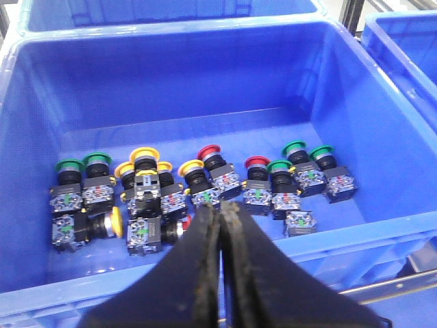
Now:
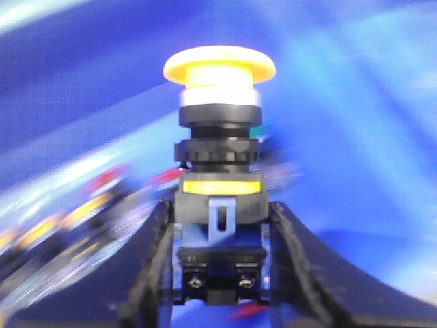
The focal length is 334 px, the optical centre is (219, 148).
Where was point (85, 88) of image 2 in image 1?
[221, 87]
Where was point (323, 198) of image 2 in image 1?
[389, 199]
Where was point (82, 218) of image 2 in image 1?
[194, 168]
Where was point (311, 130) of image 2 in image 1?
[391, 135]
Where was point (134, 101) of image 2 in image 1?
[245, 112]
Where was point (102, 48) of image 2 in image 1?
[245, 60]
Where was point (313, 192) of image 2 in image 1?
[381, 196]
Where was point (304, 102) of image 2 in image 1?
[390, 112]
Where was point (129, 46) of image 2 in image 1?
[262, 65]
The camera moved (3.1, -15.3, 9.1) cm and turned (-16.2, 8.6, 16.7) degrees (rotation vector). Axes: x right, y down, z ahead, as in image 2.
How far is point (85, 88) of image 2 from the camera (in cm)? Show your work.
Same point in image 1: (221, 87)
Lens distortion: small
With the camera's turn undone = (221, 87) rotated by (16.2, -8.6, -16.7) degrees = (134, -9)
Shift in y = -9 - 88 = -97 px
Pixels from centre = -9 - 148 = -157 px
Depth = (focal length * move down - pixels from centre * move ahead) / shift = (334 * (-15.3) - (-157) * 9.1) / (-97) = (-5110.2 - (-1428.7)) / (-97) = -3681.5 / (-97) = 38.0 cm
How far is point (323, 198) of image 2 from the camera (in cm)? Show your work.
Same point in image 1: (389, 199)
Lens distortion: small
With the camera's turn undone = (389, 199) rotated by (16.2, -8.6, -16.7) degrees = (326, 63)
Shift in y = 63 - 198 = -135 px
Pixels from centre = 63 - 148 = -85 px
Depth = (focal length * move down - pixels from centre * move ahead) / shift = (334 * (-15.3) - (-85) * 9.1) / (-135) = (-5110.2 - (-773.5)) / (-135) = -4336.7 / (-135) = 32.1 cm
